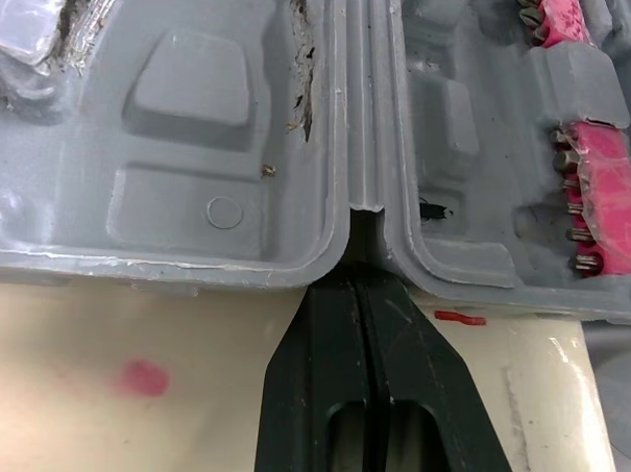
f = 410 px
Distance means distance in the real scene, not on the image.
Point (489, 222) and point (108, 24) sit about 11.4 cm from each other.
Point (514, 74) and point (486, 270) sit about 8.2 cm from each other.
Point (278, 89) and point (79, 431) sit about 9.1 cm from each other.
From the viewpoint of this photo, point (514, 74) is 13.8 cm away.
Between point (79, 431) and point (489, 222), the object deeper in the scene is point (489, 222).
